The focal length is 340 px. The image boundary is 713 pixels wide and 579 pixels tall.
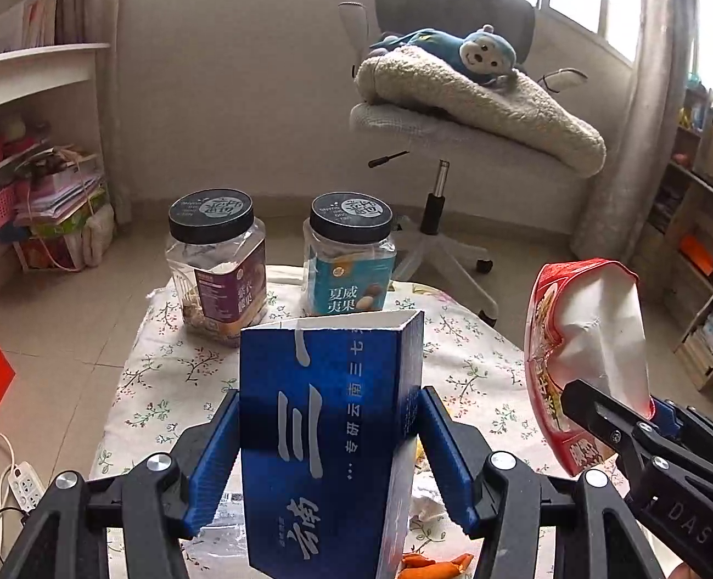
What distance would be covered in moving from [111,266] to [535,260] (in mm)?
1631

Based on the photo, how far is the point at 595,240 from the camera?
121.5 cm

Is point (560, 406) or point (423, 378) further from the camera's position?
point (423, 378)

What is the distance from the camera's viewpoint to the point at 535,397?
0.493 ft

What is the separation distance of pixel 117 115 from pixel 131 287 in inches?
24.11

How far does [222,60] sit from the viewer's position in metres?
0.880

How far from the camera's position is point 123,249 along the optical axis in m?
0.978

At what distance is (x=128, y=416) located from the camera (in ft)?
0.918

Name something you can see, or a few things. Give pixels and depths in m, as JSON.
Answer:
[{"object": "chair", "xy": [430, 128], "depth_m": 0.560}, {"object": "blue box", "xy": [333, 443], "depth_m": 0.089}]

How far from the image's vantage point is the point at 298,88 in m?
0.997

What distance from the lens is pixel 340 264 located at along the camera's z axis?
0.361m

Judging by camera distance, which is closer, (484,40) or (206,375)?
(206,375)

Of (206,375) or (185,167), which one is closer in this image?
(206,375)

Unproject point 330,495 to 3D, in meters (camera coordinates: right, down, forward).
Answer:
(-0.007, 0.061, 0.087)

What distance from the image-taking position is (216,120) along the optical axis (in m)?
1.007

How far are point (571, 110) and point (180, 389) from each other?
1630 mm

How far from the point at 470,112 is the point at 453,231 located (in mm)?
857

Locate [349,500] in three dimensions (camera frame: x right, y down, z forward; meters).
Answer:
(-0.001, 0.061, 0.085)
